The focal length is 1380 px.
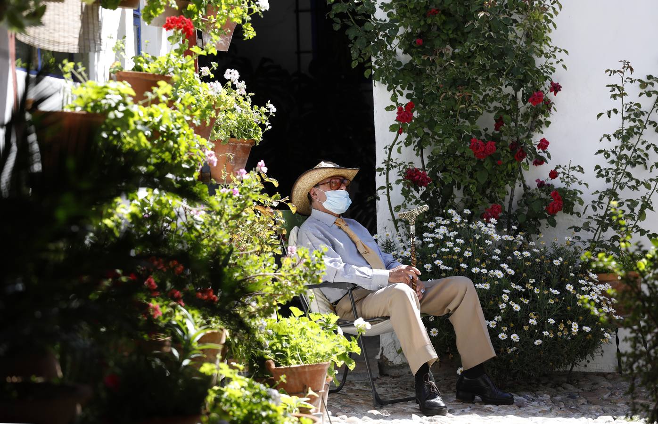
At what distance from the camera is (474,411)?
7.39 metres

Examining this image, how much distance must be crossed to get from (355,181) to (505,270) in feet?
16.4

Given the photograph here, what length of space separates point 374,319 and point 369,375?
32 cm

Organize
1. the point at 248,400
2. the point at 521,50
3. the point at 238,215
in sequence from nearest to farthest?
1. the point at 248,400
2. the point at 238,215
3. the point at 521,50

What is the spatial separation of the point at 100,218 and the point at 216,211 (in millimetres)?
1782

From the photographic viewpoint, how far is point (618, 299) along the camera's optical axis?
161 inches

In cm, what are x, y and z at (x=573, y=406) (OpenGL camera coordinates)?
(140, -111, -790)

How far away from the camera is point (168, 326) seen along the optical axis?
410 cm

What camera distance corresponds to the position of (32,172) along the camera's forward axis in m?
2.74

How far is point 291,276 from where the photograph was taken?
4.80 metres

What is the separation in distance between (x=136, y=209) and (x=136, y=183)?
112 cm

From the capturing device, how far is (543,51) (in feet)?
32.1

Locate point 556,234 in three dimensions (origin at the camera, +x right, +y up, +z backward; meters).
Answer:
(1.65, -0.17, -9.99)

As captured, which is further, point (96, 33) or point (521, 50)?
point (521, 50)

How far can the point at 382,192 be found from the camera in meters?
10.2

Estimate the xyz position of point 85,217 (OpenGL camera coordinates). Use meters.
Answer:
(-0.47, -0.01, -2.63)

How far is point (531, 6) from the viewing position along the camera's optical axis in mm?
9781

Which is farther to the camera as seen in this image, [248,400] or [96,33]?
[96,33]

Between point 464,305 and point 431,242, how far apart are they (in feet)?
4.86

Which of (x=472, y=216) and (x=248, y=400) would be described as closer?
(x=248, y=400)

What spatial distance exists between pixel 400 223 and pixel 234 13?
411 cm

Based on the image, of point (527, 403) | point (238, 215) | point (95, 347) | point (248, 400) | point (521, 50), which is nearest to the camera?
point (95, 347)

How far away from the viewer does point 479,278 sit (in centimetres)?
872
